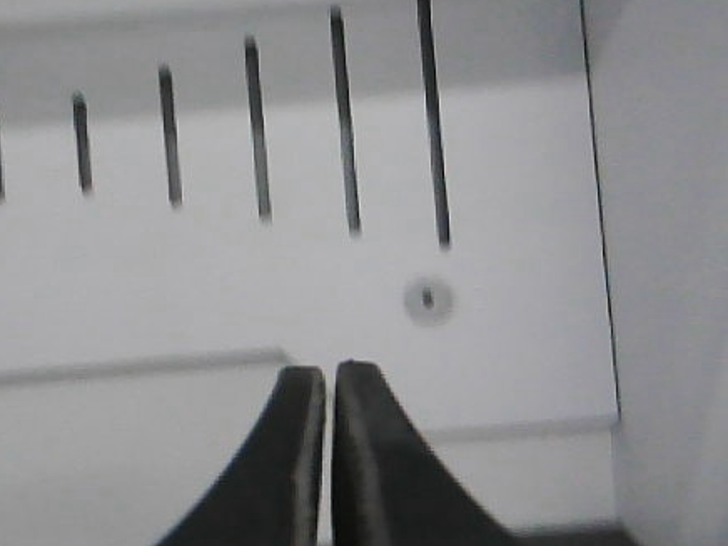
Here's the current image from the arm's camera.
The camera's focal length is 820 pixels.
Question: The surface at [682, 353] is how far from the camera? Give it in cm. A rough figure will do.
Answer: approximately 75 centimetres

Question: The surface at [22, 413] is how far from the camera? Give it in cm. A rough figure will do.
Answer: approximately 95 centimetres

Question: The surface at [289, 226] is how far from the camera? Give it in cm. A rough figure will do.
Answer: approximately 83 centimetres

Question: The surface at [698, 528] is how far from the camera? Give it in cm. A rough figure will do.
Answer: approximately 75 centimetres

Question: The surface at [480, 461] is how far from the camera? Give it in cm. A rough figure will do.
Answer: approximately 95 centimetres

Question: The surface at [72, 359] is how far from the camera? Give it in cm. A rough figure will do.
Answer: approximately 93 centimetres

